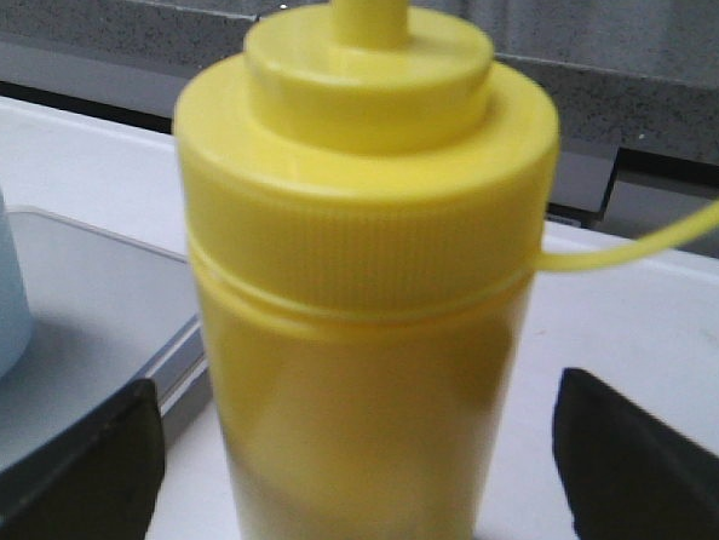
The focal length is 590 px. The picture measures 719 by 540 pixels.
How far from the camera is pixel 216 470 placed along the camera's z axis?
226 mm

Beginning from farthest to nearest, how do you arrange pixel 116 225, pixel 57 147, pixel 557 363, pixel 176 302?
pixel 57 147
pixel 116 225
pixel 557 363
pixel 176 302

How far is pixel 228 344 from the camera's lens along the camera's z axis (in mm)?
100

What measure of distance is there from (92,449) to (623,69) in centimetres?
30.6

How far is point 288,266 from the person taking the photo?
0.271 feet

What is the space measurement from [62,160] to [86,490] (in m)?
0.389

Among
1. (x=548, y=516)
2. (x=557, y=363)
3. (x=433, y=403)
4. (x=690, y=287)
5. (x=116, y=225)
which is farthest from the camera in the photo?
(x=116, y=225)

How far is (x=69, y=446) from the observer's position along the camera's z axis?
0.087 metres

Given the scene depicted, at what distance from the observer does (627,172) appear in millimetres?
346

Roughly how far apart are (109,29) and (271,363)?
0.400 meters

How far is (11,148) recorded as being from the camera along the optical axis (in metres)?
0.432

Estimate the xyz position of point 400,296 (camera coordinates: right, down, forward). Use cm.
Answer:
(0.6, 0.4, 8.4)

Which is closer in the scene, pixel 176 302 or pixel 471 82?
pixel 471 82

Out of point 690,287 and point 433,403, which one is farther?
point 690,287

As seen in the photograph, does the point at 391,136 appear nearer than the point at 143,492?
Yes

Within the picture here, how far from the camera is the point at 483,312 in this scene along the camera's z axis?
95 mm

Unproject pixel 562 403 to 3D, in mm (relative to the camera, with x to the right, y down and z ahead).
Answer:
(38, 25, 113)

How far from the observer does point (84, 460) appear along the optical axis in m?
0.086

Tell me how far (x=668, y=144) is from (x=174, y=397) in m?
0.268

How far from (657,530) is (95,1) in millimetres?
448

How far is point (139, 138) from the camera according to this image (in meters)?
0.446

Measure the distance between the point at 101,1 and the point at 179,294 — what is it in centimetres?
26.6

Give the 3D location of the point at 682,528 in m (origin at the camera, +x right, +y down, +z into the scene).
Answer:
(0.041, 0.033, 0.077)
